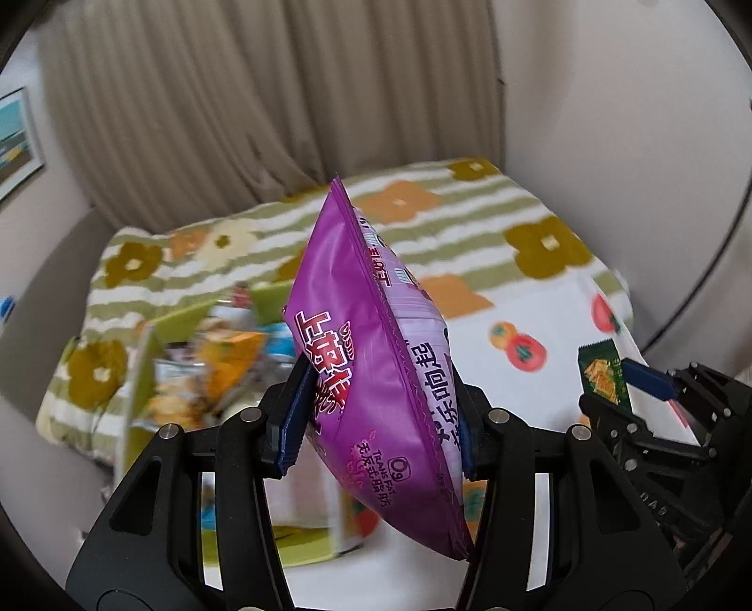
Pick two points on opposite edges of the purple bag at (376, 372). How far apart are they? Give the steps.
Physical size ≈ 4.6 cm
Opposite edges: (317, 384), (451, 358)
Apparent size = sqrt((451 - 317)^2 + (384 - 358)^2) = 136 px
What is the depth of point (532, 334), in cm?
37.7
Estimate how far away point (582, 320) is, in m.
0.367
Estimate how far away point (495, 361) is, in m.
0.363
